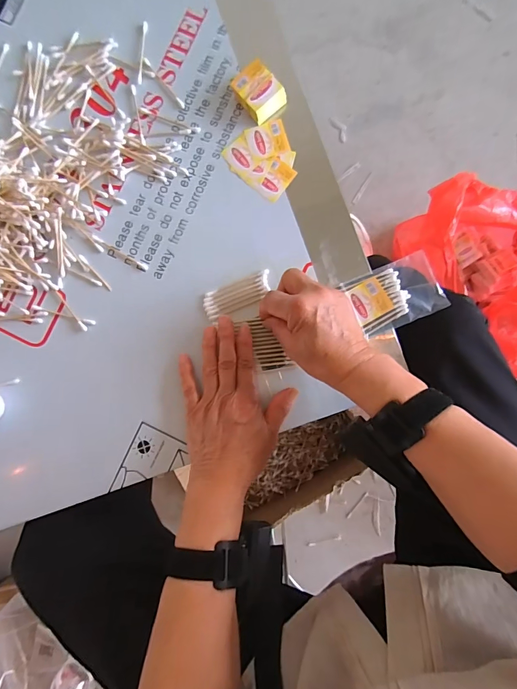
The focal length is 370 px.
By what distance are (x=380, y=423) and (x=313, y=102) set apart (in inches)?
33.84

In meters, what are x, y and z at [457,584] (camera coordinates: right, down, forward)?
(0.160, 0.193, 0.295)

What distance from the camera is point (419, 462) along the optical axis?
0.937 feet

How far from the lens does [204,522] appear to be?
318 mm

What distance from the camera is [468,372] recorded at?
35.1 centimetres

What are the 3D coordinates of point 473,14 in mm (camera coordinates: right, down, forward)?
(508, -779, 867)

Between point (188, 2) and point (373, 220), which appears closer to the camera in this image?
point (188, 2)

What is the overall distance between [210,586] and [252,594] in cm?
6.0

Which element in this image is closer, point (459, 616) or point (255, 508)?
point (459, 616)

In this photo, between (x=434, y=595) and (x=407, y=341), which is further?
(x=407, y=341)

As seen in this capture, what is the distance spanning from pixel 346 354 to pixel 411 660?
0.719 ft

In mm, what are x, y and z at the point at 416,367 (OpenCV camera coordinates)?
(161, 24, 375)

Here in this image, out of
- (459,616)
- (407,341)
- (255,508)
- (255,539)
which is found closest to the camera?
(459,616)

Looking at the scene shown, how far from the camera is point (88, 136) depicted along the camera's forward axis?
406mm

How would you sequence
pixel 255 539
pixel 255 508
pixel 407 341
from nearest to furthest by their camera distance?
pixel 255 539 < pixel 407 341 < pixel 255 508

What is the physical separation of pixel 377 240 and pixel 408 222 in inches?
5.24

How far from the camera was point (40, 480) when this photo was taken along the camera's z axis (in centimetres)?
40.9

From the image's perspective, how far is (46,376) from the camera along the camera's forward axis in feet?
1.34

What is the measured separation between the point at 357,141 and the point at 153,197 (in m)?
0.65

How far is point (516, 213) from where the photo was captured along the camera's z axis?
64.3 centimetres

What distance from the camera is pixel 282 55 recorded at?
0.41m

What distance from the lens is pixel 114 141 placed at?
0.40 m

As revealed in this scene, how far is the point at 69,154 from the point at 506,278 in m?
0.81
